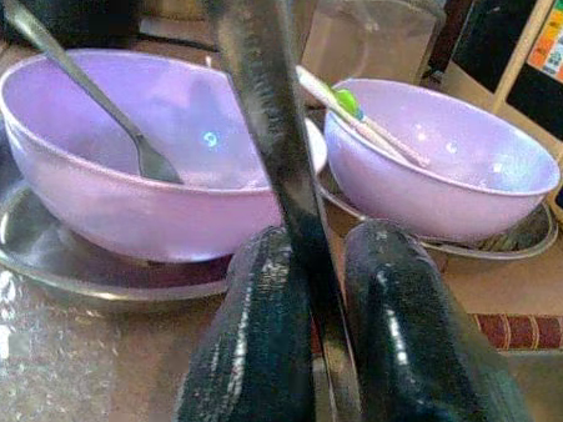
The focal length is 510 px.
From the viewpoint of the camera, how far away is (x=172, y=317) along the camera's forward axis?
0.209 m

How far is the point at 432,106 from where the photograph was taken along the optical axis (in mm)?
347

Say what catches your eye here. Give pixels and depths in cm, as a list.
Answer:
- steel plate (0, 231): 21.8 cm
- spoon (78, 70): 24.0 cm

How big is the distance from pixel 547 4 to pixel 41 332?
374mm

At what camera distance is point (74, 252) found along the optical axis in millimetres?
221

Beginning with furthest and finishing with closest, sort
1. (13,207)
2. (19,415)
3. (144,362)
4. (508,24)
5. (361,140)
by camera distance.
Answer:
(508,24) > (361,140) > (13,207) > (144,362) > (19,415)

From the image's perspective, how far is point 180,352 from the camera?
0.642 feet

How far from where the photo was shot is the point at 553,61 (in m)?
0.339

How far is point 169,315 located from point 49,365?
4.9cm

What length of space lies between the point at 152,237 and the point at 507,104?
1.003 ft

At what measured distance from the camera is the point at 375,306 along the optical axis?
0.225ft

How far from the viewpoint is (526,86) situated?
0.360 meters

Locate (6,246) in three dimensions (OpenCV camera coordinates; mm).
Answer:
(-116, 15, 213)

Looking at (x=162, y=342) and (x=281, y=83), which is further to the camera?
(x=162, y=342)

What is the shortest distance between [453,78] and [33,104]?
0.357 metres

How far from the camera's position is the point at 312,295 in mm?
79

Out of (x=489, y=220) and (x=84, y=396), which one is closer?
(x=84, y=396)

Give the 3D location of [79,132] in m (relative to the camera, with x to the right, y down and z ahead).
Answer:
(-0.099, -0.038, 0.244)
